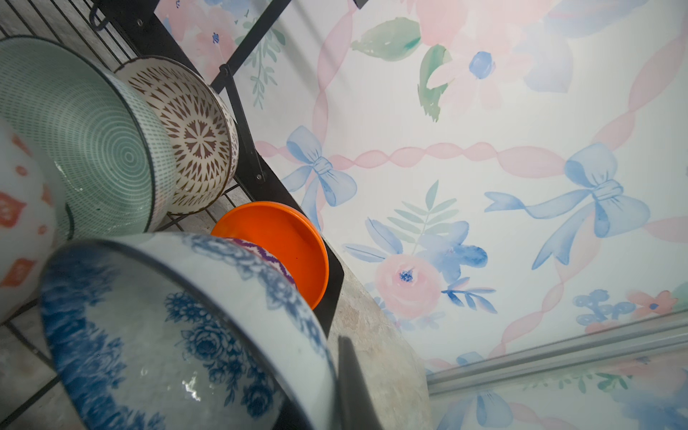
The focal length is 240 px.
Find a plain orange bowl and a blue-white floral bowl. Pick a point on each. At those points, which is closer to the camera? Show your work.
Plain orange bowl: pixel (271, 224), depth ≈ 22.5 cm
Blue-white floral bowl: pixel (185, 335), depth ≈ 12.3 cm
Depths: 12.3 < 22.5
Closer: blue-white floral bowl
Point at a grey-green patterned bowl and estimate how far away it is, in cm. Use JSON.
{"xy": [68, 105], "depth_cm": 15.6}
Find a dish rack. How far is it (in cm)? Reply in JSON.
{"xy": [125, 33], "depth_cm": 26.5}
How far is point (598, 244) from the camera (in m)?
0.364
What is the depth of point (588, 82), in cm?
29.5
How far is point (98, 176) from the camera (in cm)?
17.0
